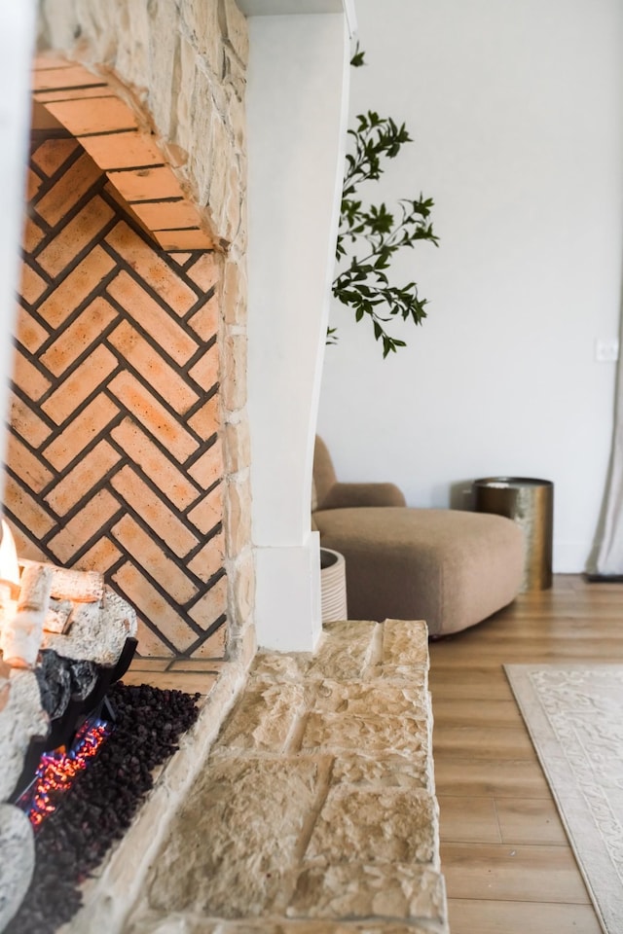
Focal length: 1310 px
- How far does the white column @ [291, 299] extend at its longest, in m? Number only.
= 1.255
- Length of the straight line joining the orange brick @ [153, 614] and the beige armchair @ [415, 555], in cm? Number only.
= 156.7
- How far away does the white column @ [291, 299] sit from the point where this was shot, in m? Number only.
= 2.559
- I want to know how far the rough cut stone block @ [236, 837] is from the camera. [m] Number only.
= 2.005
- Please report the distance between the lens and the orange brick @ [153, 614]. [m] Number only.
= 2.473
